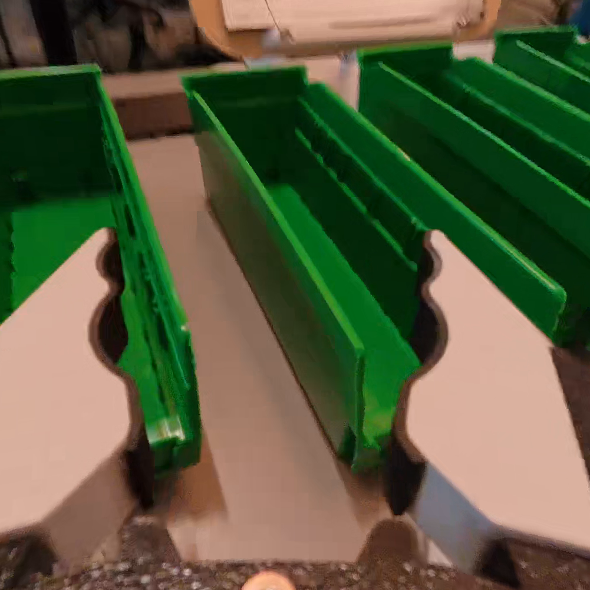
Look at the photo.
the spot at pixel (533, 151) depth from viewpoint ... 38.4 cm.
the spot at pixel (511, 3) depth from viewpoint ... 389.1 cm.
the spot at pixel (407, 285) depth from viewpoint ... 30.4 cm.
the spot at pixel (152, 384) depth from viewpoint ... 27.8 cm.
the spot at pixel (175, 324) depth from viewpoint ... 18.3 cm.
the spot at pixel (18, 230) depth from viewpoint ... 36.2 cm.
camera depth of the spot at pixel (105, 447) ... 7.0 cm.
